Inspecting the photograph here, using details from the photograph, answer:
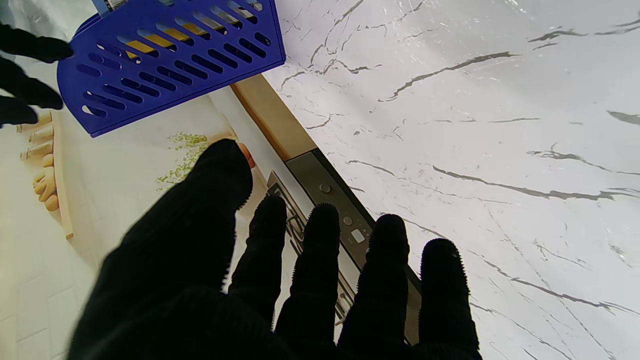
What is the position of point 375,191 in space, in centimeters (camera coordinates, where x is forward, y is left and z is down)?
(37.4, -9.0, 0.3)

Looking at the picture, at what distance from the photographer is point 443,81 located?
20.3 cm

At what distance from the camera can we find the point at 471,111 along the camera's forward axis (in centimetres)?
19.4

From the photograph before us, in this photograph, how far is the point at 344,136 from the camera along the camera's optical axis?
0.380 metres

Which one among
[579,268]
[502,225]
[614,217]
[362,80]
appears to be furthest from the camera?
[362,80]

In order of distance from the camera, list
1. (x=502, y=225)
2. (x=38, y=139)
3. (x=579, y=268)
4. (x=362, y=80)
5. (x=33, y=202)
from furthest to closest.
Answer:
1. (x=38, y=139)
2. (x=33, y=202)
3. (x=362, y=80)
4. (x=502, y=225)
5. (x=579, y=268)

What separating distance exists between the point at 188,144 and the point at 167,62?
39.6cm

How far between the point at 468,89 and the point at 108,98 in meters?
0.415

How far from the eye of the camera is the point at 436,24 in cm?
18.7

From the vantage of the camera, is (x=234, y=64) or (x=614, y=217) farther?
(x=234, y=64)

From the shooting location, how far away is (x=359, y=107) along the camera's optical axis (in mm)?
316

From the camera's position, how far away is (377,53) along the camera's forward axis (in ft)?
0.819

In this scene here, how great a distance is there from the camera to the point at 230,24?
371 millimetres

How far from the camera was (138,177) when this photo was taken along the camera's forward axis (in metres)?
0.666

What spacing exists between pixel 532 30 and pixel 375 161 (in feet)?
0.681

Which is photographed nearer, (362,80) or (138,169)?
(362,80)

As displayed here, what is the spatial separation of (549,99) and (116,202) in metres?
0.749

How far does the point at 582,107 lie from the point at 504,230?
108 millimetres

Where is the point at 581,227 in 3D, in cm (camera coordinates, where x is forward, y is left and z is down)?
(16.3, -16.6, 2.3)

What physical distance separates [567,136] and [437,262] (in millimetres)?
114

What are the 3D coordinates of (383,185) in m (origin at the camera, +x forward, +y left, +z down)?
(0.348, -0.094, -0.005)

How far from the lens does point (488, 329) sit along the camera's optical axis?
289mm

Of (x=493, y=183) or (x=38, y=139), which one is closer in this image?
(x=493, y=183)
